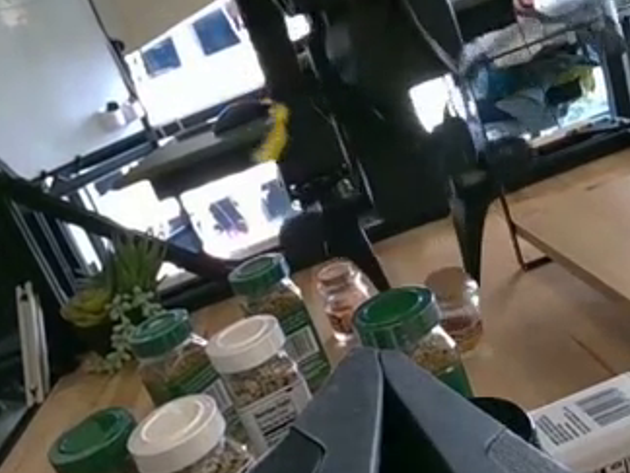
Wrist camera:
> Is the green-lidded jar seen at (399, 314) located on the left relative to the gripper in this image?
no
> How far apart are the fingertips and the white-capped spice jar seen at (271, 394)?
0.254 m
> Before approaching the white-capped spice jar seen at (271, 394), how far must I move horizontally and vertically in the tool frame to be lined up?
left by 0.036 m / down by 0.138 m
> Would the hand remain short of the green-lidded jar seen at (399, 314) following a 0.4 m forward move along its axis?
no
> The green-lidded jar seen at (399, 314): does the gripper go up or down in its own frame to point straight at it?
down
